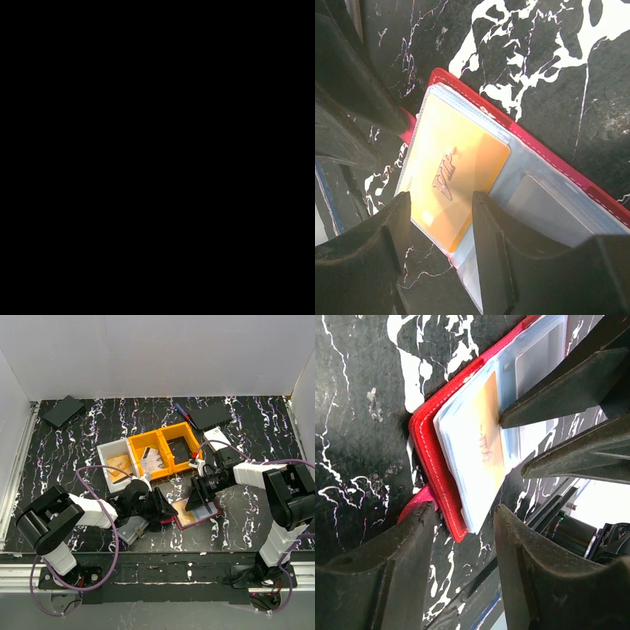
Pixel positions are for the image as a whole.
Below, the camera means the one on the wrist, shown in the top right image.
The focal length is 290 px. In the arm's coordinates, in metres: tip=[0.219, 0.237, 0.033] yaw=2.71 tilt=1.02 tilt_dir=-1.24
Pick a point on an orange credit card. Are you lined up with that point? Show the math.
Orange credit card: at (455, 170)
Where the gripper would land if it went straight down: (460, 190)
Gap right in the image ≈ -0.004 m
Gap up in the image ≈ 0.010 m
Image right, in the arm's axes = (cos(yaw), sin(yaw)) = (cos(2.71), sin(2.71)) = (-0.908, 0.418)
Image up, in the arm's axes = (-sin(yaw), cos(yaw)) = (-0.418, -0.908)
Move = gap right * image right + gap up * image up = -0.004 * (-0.908, 0.418) + 0.010 * (-0.418, -0.908) = (-0.001, -0.011) m
Target = tip + move = (0.219, 0.237) + (-0.001, -0.011) = (0.218, 0.226) m
Length of the move = sqrt((-0.001)^2 + (-0.011)^2) = 0.011 m
Lined up (within 0.02 m)? 0.011 < 0.02, so yes
